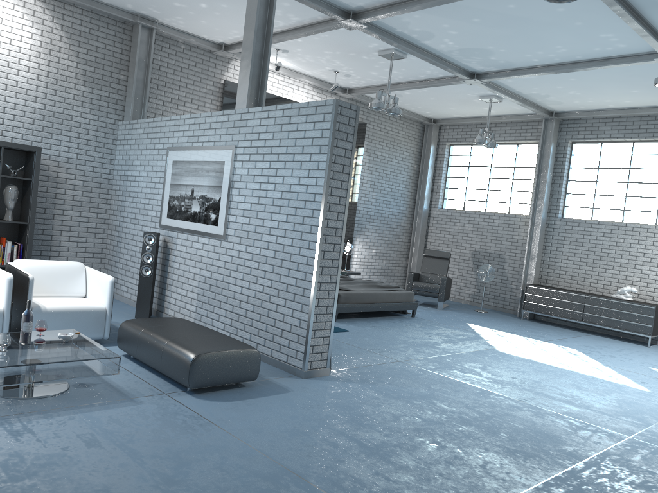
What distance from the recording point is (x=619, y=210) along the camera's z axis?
10.4 m

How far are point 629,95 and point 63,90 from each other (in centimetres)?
855

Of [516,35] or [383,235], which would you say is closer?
[516,35]

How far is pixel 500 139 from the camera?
39.1 feet

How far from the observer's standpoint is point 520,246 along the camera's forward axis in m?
11.5

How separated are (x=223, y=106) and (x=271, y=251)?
4.49 meters

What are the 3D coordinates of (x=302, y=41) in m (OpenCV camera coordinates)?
(-0.39, -3.01, 8.35)

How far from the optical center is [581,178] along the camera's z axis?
1088cm

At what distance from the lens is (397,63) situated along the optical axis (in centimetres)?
892

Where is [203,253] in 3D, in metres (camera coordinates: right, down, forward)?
(-1.41, 0.08, 6.41)

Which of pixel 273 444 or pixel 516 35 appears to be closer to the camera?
pixel 273 444

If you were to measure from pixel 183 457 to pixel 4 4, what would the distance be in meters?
6.54

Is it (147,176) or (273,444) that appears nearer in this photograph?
(273,444)

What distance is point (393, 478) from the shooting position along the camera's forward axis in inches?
129

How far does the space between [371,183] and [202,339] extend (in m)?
7.96

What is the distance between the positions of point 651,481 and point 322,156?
3.45 metres

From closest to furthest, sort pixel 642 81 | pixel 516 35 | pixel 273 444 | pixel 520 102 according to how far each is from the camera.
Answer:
pixel 273 444, pixel 516 35, pixel 642 81, pixel 520 102

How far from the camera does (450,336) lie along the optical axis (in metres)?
8.10

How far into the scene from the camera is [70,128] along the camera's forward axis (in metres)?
7.77

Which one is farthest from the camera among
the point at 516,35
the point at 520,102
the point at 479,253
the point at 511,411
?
the point at 479,253

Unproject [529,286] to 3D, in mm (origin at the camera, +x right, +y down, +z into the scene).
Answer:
(3772, 757, 10738)

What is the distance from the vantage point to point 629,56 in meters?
7.33

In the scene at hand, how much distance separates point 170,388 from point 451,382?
2.69 m
